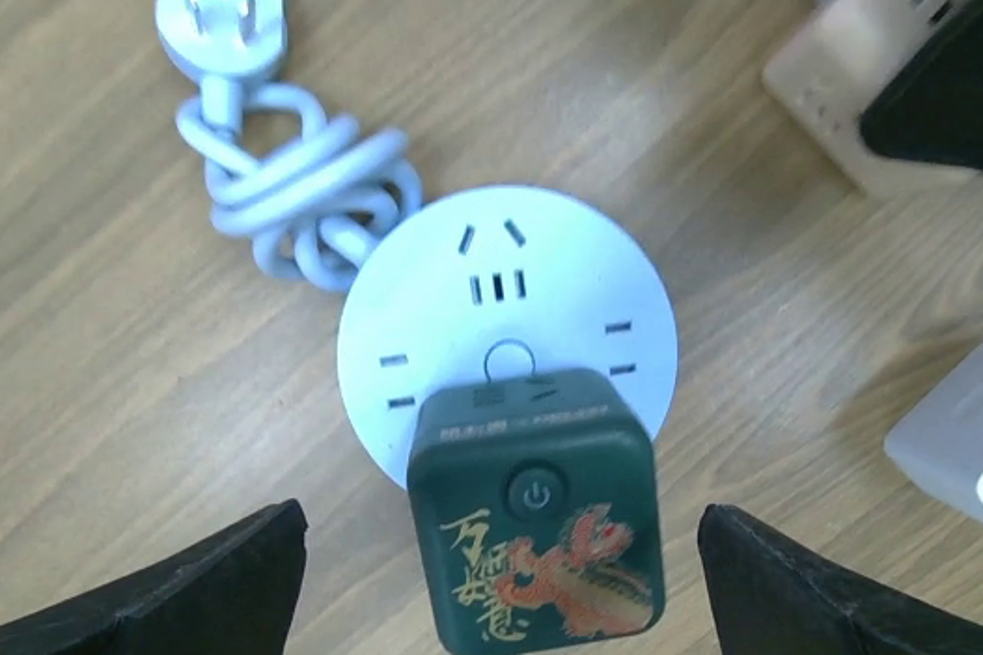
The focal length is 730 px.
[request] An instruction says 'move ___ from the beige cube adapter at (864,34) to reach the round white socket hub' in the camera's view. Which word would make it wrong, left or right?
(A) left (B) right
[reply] B
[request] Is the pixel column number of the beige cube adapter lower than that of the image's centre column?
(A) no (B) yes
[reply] A
